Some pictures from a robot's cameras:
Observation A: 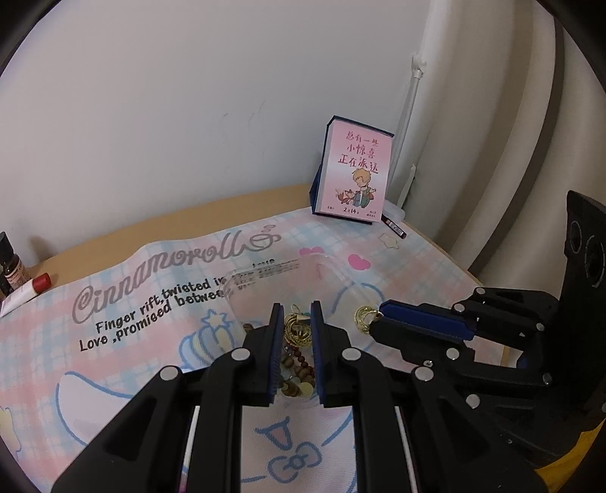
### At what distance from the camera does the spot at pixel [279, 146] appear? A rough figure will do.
The camera is 15 inches from the spot at pixel [279, 146].

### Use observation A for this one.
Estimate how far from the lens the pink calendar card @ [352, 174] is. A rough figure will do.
13 inches.

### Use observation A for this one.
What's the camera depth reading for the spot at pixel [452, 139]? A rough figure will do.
The camera is 17 inches from the spot at pixel [452, 139].

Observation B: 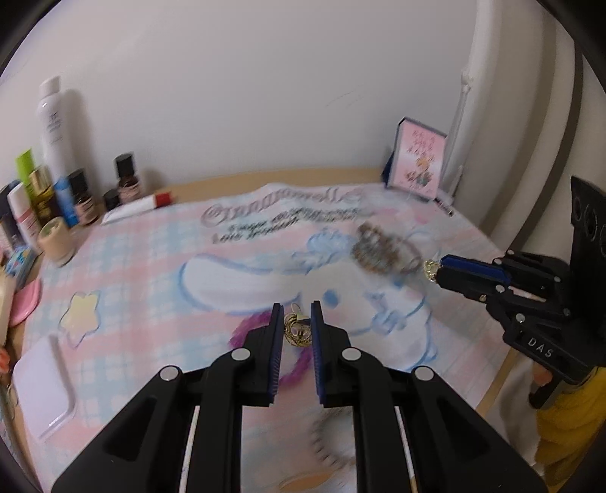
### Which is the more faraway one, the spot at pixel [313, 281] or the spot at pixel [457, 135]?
Farther: the spot at pixel [457, 135]

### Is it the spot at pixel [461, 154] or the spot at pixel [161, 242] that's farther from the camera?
The spot at pixel [461, 154] sits farther back.

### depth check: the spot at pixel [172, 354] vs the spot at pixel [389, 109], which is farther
It would be the spot at pixel [389, 109].

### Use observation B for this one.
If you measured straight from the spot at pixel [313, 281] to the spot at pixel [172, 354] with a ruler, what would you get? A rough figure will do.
Close to 6 inches.

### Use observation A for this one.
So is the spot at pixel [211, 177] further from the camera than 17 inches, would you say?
no

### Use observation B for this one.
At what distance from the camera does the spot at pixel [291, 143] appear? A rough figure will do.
Approximately 16 inches.

